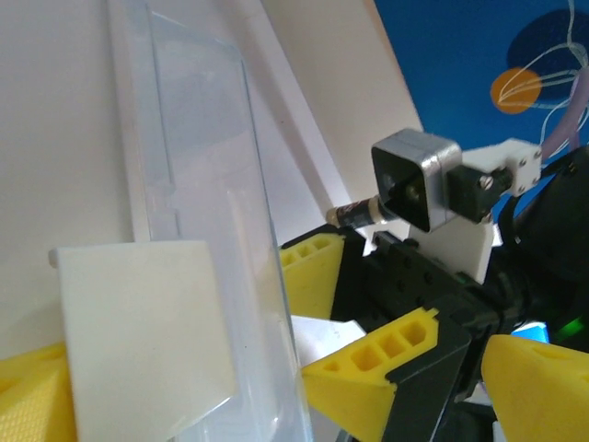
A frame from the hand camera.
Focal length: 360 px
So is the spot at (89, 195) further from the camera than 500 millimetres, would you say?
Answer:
No.
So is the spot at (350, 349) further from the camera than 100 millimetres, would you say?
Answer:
Yes.
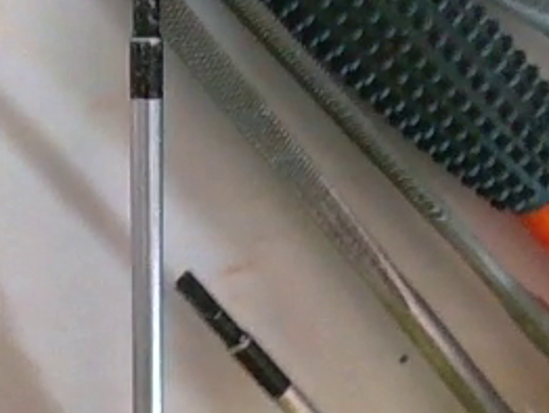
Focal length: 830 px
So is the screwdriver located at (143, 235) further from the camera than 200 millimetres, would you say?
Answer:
No.
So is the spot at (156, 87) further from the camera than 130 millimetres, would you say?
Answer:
No.
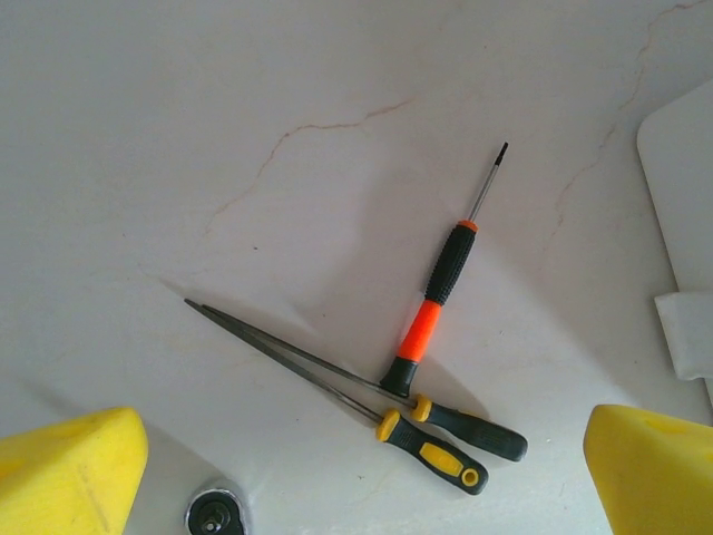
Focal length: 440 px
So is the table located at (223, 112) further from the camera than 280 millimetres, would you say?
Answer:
No.
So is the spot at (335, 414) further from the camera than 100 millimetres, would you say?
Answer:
Yes.
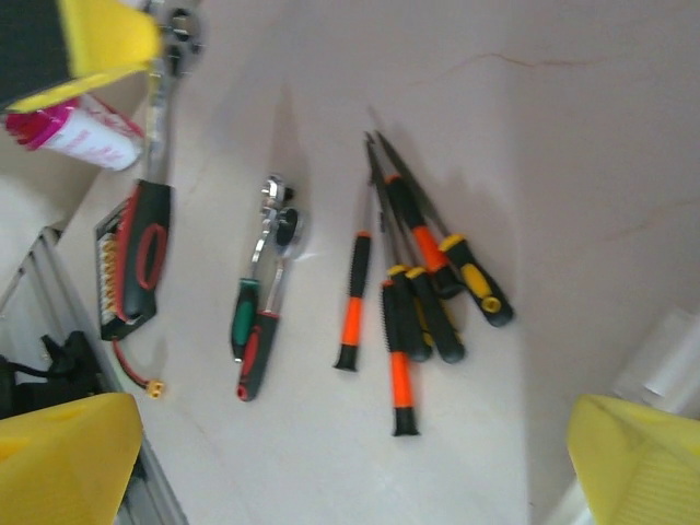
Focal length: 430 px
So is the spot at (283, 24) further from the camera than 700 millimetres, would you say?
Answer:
No.
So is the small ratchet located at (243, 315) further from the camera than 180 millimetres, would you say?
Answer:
Yes.
